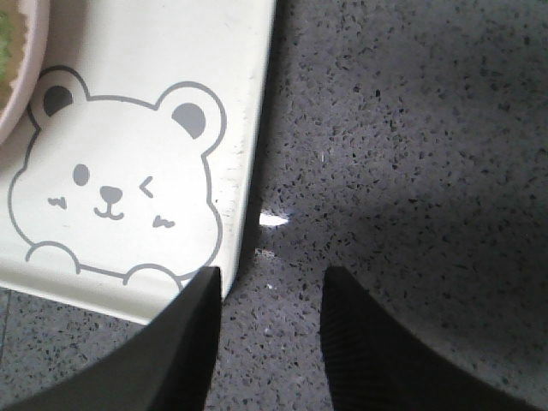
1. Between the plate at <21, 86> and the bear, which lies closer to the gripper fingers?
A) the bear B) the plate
A)
